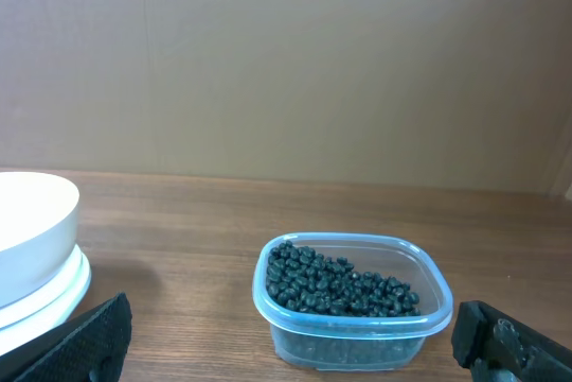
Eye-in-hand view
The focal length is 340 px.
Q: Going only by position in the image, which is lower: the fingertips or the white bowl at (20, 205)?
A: the fingertips
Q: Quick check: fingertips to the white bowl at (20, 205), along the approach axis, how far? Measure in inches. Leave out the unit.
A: 9.6
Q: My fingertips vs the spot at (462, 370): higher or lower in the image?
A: higher
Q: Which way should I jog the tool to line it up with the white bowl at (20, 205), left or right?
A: left
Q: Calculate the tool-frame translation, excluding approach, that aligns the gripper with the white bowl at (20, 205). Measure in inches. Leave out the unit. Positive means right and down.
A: (-11.6, 3.6)
